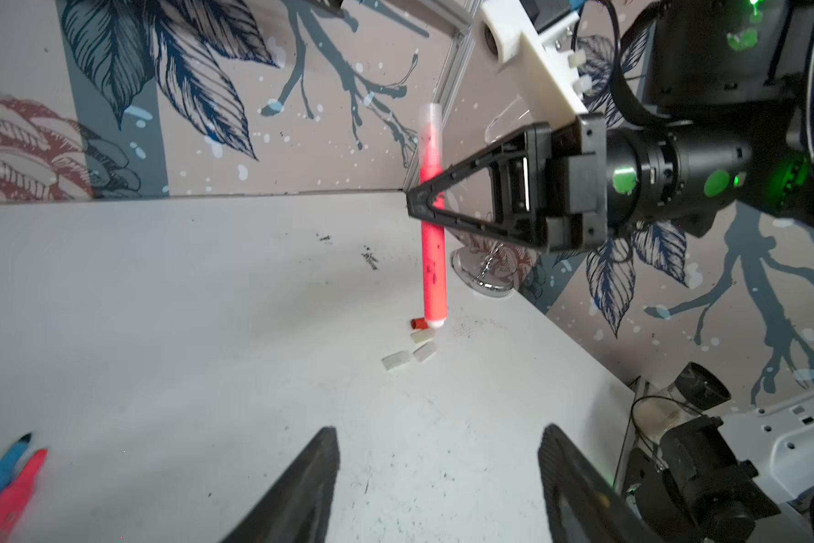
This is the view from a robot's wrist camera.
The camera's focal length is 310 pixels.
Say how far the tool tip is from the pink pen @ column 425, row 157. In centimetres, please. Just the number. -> 15.1
